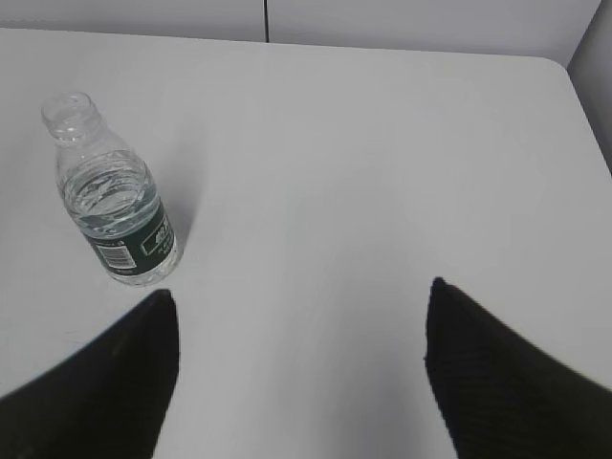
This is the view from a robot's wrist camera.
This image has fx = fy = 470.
Query: delta depth point x=389, y=258 vs the bottle at x=109, y=197?
(a) 10.8 cm
(b) 7.3 cm
Result: (a)
Query: How far away does point x=459, y=356 sit from the point where this was shot?
(a) 5.5 cm
(b) 10.0 cm
Result: (b)
Query: Is point x=104, y=98 nearer the camera than point x=188, y=390, or is it the reverse?
(a) point x=104, y=98
(b) point x=188, y=390
Result: (b)
Query: Range to point x=40, y=134?
(a) 24.7 cm
(b) 101.8 cm
(c) 50.1 cm
Result: (c)
